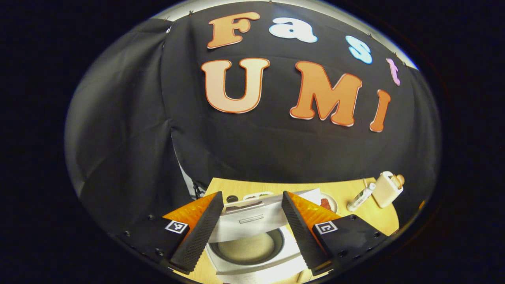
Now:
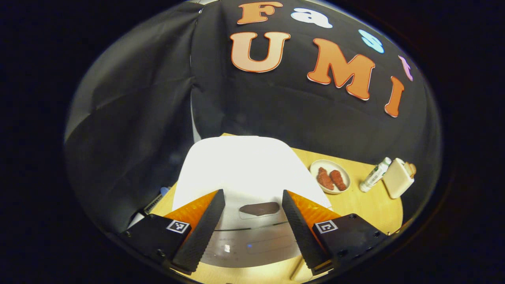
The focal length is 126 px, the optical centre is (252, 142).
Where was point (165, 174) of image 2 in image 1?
hidden
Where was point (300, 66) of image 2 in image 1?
[281, 100]
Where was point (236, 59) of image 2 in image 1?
[211, 98]
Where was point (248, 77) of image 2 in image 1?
[227, 119]
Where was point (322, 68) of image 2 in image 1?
[305, 101]
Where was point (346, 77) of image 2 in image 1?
[331, 106]
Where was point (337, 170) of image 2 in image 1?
[325, 199]
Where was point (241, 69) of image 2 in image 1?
[218, 109]
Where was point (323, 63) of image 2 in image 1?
[307, 94]
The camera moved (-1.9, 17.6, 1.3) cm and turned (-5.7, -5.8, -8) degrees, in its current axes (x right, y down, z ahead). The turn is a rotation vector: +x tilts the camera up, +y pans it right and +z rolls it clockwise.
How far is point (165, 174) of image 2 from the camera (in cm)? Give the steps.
Same point in image 1: hidden, so can't triangulate
Depth: about 65.3 cm
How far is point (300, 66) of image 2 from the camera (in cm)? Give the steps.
Same point in image 1: (281, 100)
Lens distortion: too large to triangulate
Depth: about 44.0 cm
